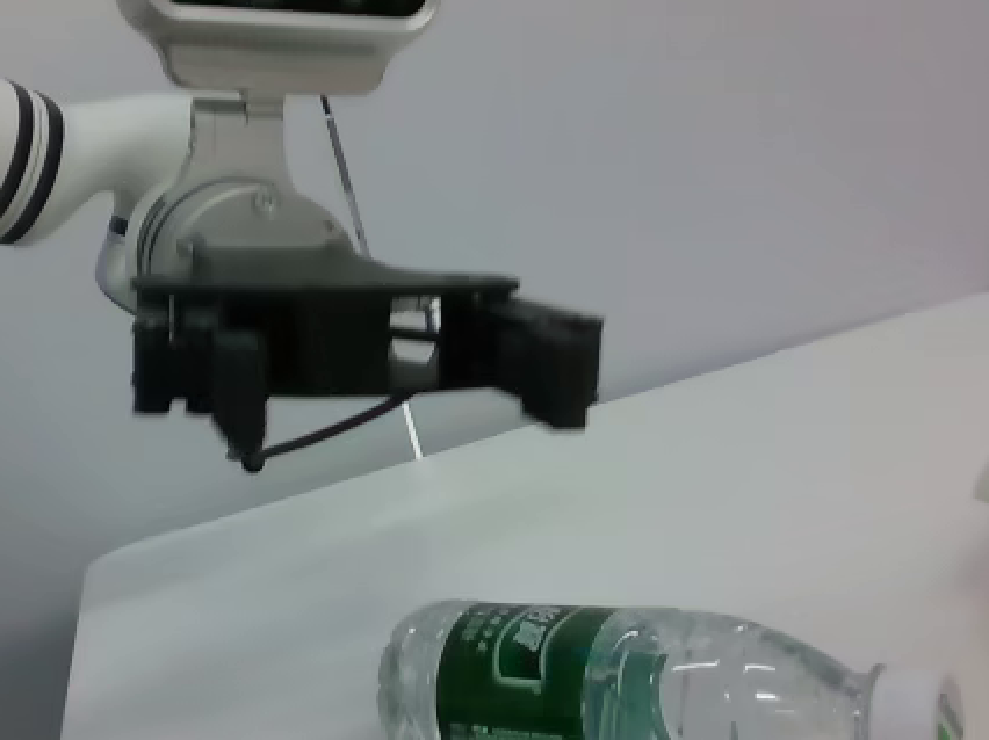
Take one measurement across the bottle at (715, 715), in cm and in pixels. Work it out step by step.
True size ≈ 18.1 cm
Edge pixels: (379, 687), (962, 736)
Apparent size = √((962 − 379)² + (736 − 687)²) = 585 px
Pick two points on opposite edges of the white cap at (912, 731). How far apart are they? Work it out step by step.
True size ≈ 2.6 cm
Edge pixels: (866, 727), (963, 736)
Apparent size = √((963 − 866)² + (736 − 727)²) = 97 px
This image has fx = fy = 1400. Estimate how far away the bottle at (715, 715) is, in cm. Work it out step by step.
Depth = focal length × true size / apparent size = 1400 × 18.1 / 585 = 43.3 cm
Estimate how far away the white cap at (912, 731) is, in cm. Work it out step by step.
Depth = focal length × true size / apparent size = 1400 × 2.6 / 97 = 37.5 cm
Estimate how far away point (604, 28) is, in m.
0.820
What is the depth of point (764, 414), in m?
0.772
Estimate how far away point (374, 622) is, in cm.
63.5
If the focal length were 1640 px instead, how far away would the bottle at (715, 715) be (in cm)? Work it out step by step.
Depth = focal length × true size / apparent size = 1640 × 18.1 / 585 = 50.7 cm
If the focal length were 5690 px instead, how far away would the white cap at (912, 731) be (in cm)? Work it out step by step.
Depth = focal length × true size / apparent size = 5690 × 2.6 / 97 = 152.5 cm
